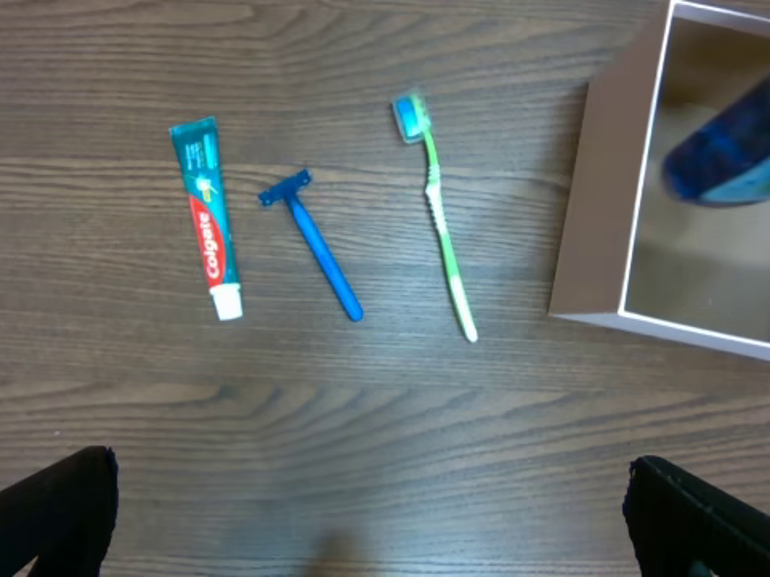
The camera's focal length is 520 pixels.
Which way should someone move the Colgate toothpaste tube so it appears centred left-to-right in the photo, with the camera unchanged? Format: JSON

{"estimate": "right"}

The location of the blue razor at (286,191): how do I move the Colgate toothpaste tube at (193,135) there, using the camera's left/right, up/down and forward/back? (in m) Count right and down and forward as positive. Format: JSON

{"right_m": 0.068, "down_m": 0.041, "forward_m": -0.003}

